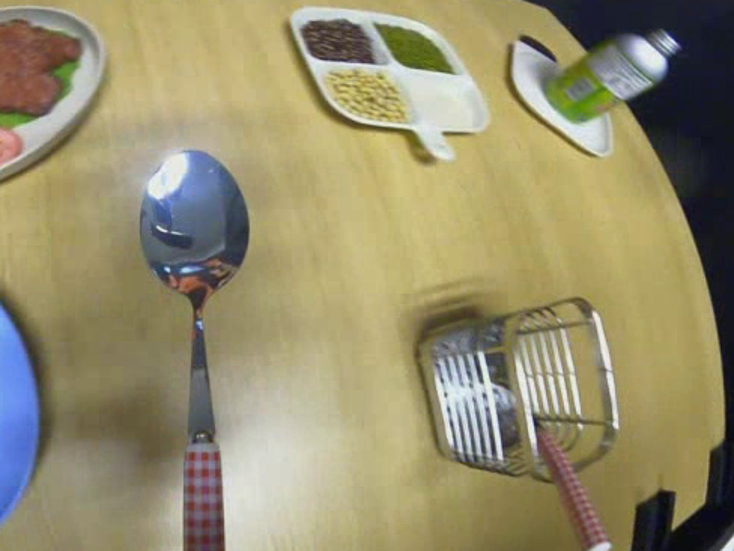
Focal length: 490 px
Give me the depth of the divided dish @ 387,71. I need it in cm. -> 38 cm
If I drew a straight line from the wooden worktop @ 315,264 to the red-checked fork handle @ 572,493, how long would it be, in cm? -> 22 cm
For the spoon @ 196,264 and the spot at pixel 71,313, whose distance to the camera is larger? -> the spot at pixel 71,313
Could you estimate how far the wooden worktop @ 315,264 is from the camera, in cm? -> 32 cm
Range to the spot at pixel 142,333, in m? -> 0.26 m
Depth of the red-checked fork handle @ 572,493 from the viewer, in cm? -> 21 cm
